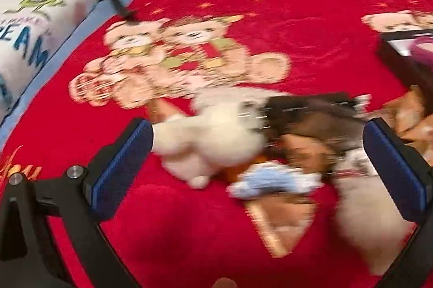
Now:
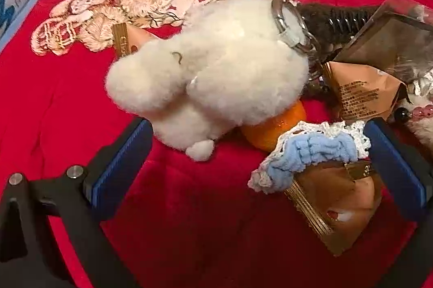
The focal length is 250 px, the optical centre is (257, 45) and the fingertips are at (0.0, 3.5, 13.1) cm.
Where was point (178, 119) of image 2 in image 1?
[185, 162]
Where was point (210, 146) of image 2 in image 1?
[205, 180]
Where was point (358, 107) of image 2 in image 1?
[298, 163]
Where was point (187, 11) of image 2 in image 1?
[197, 88]
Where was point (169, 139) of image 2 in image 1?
[178, 173]
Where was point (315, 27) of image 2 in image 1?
[276, 114]
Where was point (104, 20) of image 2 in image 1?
[133, 84]
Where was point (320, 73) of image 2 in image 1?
[279, 141]
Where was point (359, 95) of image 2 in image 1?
[299, 156]
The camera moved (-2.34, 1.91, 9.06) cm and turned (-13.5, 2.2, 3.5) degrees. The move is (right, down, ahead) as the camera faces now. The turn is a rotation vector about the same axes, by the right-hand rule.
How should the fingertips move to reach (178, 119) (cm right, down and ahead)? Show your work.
Same point in image 1: (185, 162)
Lens distortion: too large to triangulate
Estimated depth: about 11.5 cm
Right of the camera: about -3.9 cm
Down from the camera: about 3.7 cm
From the fingertips = (right, down, depth) - fingertips = (-3.9, 3.7, 11.5) - (0.0, 3.5, 13.1) = (-3.9, 0.2, -1.6) cm
Between the fingers? maybe
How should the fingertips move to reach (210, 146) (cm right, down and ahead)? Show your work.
Same point in image 1: (205, 180)
Lens distortion: too large to triangulate
Estimated depth: about 12.7 cm
Right of the camera: about -2.6 cm
Down from the camera: about 5.6 cm
From the fingertips = (right, down, depth) - fingertips = (-2.6, 5.6, 12.7) - (0.0, 3.5, 13.1) = (-2.6, 2.1, -0.4) cm
Between the fingers? no
